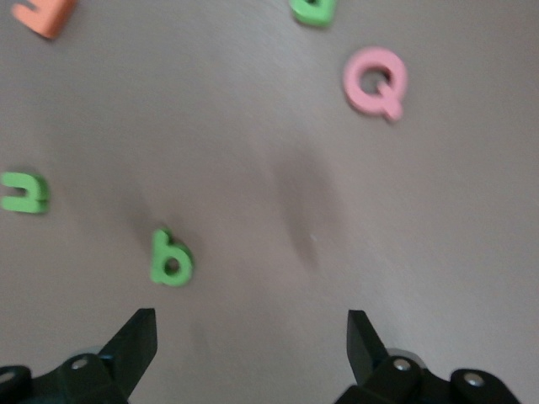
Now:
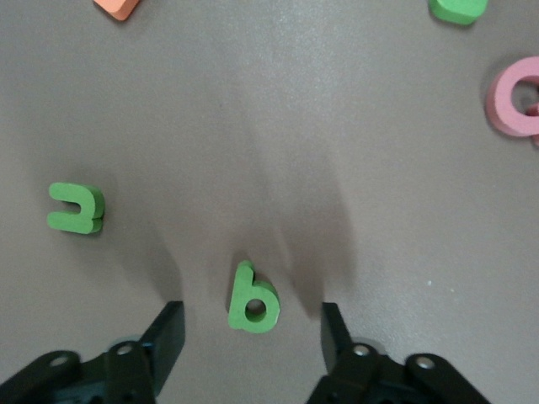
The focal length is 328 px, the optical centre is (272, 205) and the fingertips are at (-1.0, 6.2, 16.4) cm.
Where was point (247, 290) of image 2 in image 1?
[163, 250]
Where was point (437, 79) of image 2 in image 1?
[304, 70]
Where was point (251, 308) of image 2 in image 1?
[170, 266]
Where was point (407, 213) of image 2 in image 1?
[290, 179]
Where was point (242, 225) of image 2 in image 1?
[158, 199]
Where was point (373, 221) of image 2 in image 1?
[262, 190]
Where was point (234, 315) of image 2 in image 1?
[154, 271]
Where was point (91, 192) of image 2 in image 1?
[35, 179]
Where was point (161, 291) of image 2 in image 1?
[95, 255]
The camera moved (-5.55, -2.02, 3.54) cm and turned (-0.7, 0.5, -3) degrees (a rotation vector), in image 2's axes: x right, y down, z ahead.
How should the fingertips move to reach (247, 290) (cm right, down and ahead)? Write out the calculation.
Match in image 1: (163, 250)
Lens distortion: small
Without the rotation = (163, 250) rotated by (0.7, -0.5, 3) degrees = (158, 240)
Shift in x = 158 - 247 = -89 px
Pixels from centre = 158 - 272 = -114 px
Depth = (focal length * move right - pixels from centre * move ahead) / shift = (328 * (-5.55) - (-114) * 3.54) / (-89) = (-1820.4 - (-403.56)) / (-89) = -1416.84 / (-89) = 15.9 cm
Right of the camera = (x - centre x) * depth / focal length = (247 - 272) * 15.9 / 328 = -1.2 cm
Down from the camera = (y - centre y) * depth / focal length = (290 - 205) * 15.9 / 328 = 4.1 cm
Offset = (right, down, depth) - fingertips = (-1.2, 4.1, 15.9) - (-1.0, 6.2, 16.4) = (-0.2, -2.1, -0.5) cm
If I closed now, would that point be between the fingertips? no
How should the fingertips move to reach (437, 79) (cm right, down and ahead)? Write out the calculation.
Match in image 1: (304, 70)
Lens distortion: small
Without the rotation = (304, 70) rotated by (0.7, -0.5, 3) degrees = (308, 67)
Shift in x = 308 - 437 = -129 px
Pixels from centre = 308 - 272 = 36 px
Depth = (focal length * move right - pixels from centre * move ahead) / shift = (328 * (-5.55) - 36 * 3.54) / (-129) = (-1820.4 - 127.44) / (-129) = -1947.84 / (-129) = 15.1 cm
Right of the camera = (x - centre x) * depth / focal length = (437 - 272) * 15.1 / 328 = 7.6 cm
Down from the camera = (y - centre y) * depth / focal length = (79 - 205) * 15.1 / 328 = -5.8 cm
Offset = (right, down, depth) - fingertips = (7.6, -5.8, 15.1) - (-1.0, 6.2, 16.4) = (8.6, -12.0, -1.3) cm
If I closed now, would that point be between the fingertips? no
